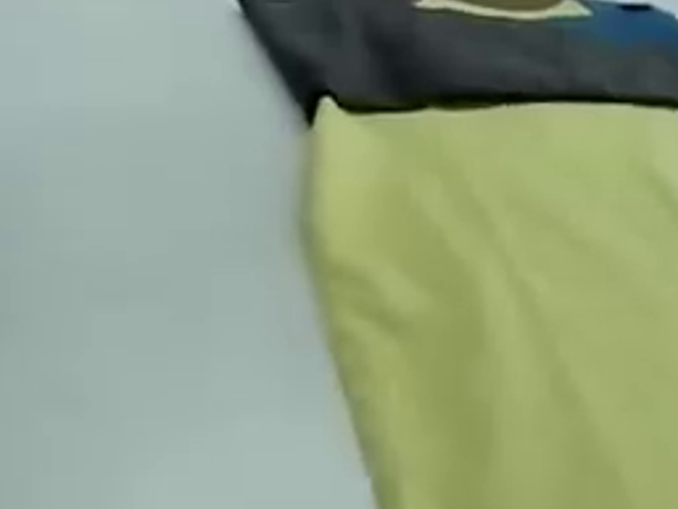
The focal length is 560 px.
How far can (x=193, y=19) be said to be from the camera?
13.15 inches

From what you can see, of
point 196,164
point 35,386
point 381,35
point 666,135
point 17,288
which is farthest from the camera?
point 381,35

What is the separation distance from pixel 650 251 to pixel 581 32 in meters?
0.214

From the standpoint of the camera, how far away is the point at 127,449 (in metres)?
0.147

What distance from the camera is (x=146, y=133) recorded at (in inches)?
9.72

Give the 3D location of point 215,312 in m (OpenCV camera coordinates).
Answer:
(-0.041, 0.018, 0.180)

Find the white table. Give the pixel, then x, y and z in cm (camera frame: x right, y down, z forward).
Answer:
(30, 265), at (-12.0, 0.1, 19.3)

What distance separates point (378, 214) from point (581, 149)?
11.5 centimetres

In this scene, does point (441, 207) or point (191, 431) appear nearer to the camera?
point (191, 431)

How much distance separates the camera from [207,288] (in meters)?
0.187

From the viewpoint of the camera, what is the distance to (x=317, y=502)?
5.47 inches

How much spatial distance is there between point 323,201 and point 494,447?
10.9cm

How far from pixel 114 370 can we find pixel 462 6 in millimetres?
325

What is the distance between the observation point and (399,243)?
20.1 centimetres

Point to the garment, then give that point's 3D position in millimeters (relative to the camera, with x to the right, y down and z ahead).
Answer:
(594, 396), at (80, 45, 160)

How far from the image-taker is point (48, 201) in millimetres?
216

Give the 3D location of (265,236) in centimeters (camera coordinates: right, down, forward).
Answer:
(-2.7, -0.7, 20.4)

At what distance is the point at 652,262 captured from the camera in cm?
20.2

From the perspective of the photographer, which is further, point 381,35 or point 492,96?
point 381,35
